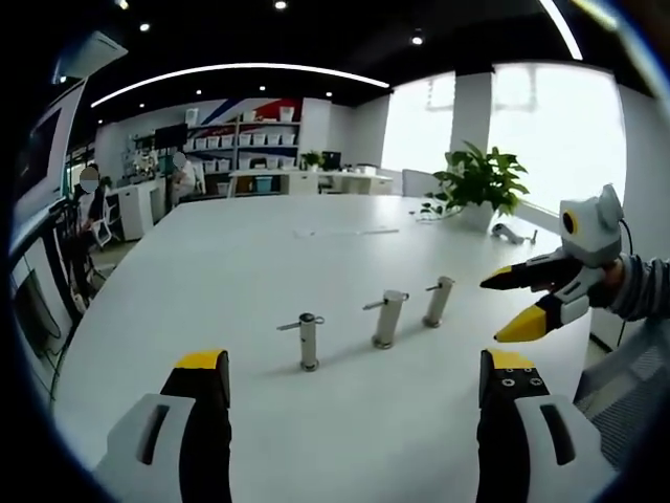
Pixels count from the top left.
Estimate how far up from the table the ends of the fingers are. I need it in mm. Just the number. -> 77
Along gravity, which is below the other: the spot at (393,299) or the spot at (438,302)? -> spot at (438,302)
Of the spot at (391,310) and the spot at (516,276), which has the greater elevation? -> spot at (516,276)
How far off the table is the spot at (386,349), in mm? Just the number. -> 0
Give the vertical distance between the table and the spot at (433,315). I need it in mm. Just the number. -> 16
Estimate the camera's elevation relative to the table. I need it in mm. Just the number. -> 177
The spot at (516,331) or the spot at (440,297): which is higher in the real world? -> spot at (516,331)
